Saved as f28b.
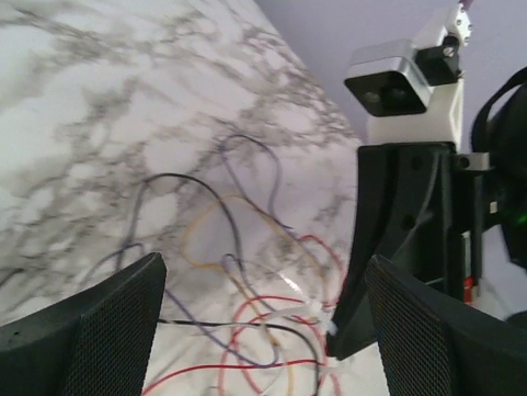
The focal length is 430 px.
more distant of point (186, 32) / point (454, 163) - point (186, 32)
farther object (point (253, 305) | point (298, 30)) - point (298, 30)
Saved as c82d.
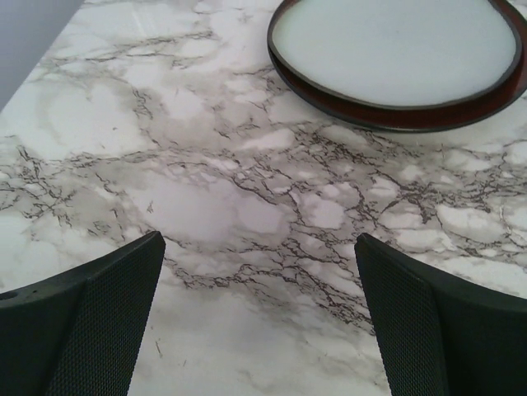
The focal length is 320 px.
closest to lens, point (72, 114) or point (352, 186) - point (352, 186)
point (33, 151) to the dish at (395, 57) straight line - 30 cm
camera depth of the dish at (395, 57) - 25 cm
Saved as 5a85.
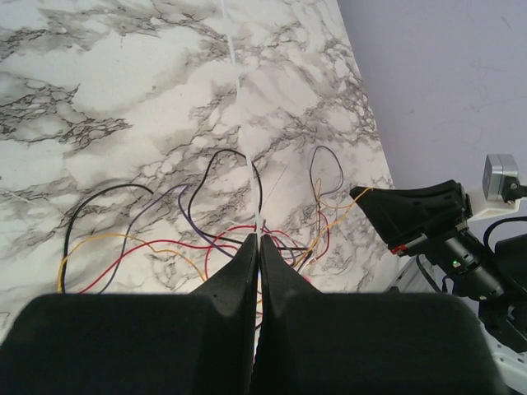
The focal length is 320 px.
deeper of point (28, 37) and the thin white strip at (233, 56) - the thin white strip at (233, 56)
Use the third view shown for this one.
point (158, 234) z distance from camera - 33 cm
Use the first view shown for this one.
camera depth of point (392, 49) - 24 cm
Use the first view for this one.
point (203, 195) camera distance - 40 cm
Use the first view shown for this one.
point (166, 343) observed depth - 30 cm
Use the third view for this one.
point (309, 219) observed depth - 50 cm
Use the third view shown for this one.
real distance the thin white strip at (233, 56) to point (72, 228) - 31 cm
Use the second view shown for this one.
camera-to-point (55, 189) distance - 24 cm
